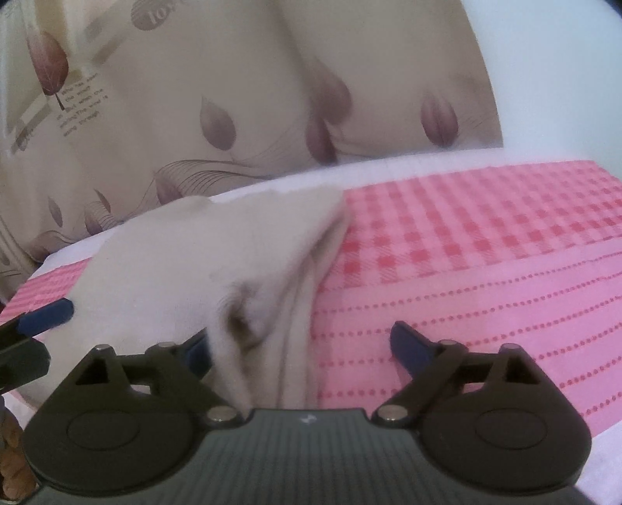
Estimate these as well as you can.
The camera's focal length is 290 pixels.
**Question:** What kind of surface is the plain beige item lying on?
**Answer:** It is lying on a pink cover with checks and dotted stripes.

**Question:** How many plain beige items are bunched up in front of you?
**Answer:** There is one plain beige item.

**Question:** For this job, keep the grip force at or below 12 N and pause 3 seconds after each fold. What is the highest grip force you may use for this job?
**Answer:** The highest grip force I may use is 12 N.

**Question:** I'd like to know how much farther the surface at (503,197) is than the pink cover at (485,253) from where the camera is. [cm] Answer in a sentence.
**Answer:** It's 4.8 cm farther away.

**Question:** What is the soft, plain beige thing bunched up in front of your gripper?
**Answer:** A folded piece of cloth

